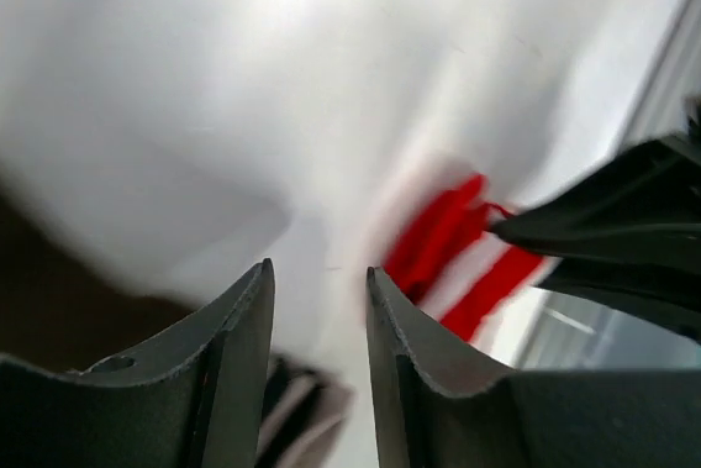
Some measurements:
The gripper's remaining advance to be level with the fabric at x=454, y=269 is 3 cm.
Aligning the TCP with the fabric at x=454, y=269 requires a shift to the right.
